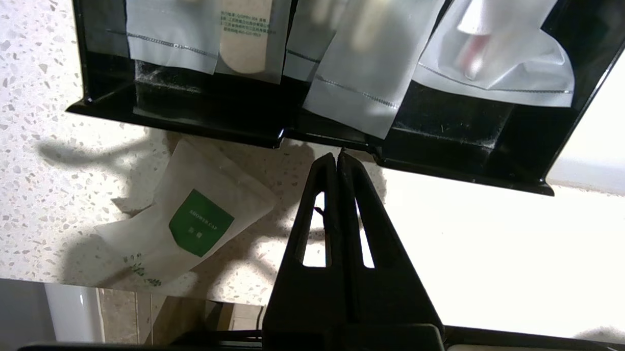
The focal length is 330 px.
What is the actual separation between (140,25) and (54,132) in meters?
0.09

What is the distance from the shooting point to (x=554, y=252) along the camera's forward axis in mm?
230

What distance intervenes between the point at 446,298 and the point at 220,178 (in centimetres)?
18.5

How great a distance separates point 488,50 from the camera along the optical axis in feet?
0.47

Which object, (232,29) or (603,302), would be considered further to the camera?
(603,302)

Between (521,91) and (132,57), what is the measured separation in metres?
0.17

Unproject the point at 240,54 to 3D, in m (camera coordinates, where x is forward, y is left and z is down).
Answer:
(0.154, 0.033, -0.056)

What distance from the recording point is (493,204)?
8.41 inches

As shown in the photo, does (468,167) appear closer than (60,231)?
Yes

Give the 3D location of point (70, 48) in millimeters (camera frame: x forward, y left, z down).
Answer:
(164, 121, -63)

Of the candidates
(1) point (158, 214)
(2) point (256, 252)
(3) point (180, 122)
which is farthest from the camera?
(2) point (256, 252)

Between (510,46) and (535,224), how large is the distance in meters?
0.14

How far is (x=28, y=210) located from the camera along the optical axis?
202 millimetres

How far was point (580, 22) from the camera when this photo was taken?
14.2 cm

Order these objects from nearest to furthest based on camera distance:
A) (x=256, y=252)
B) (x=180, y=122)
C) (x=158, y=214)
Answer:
(x=180, y=122) → (x=158, y=214) → (x=256, y=252)

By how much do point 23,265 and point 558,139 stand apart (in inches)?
12.56

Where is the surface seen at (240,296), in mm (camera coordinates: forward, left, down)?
(238, 52, 88)

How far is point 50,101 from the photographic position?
0.574 ft

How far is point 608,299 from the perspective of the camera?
0.25 m

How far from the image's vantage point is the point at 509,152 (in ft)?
0.56

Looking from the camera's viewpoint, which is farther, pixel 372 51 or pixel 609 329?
pixel 609 329

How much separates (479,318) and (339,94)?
8.31 inches

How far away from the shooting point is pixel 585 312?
9.93 inches
